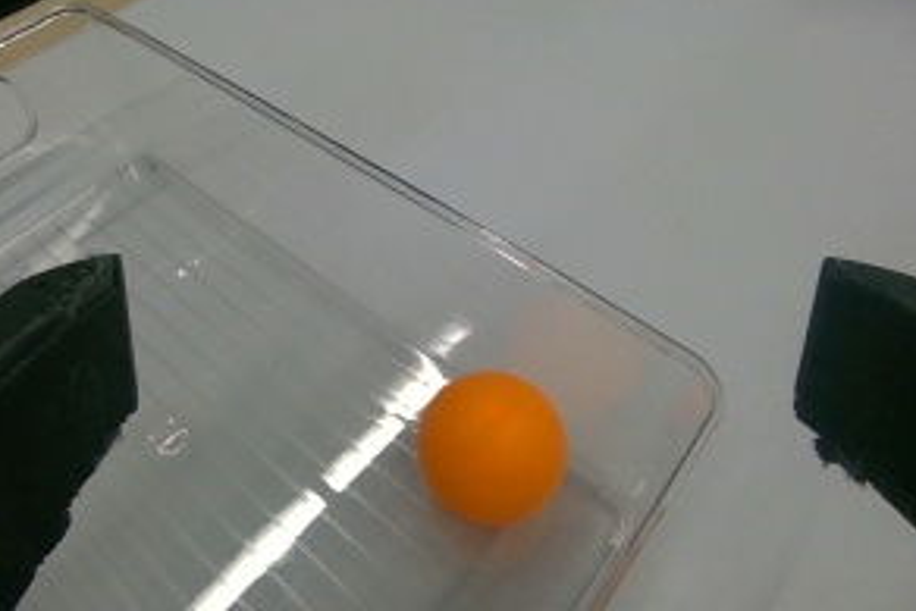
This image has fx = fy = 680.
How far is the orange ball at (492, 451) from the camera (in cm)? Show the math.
Physical span ≈ 3.9 cm
Edge pixels: (492, 371), (492, 524)
Span in the image = 524 - 371 = 153 px
Distance = focal length * physical span / span in the image = 680 * 3.9 / 153 = 17.3 cm
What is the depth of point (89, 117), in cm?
34.2
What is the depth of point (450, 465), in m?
0.176
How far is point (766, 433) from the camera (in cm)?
21.3
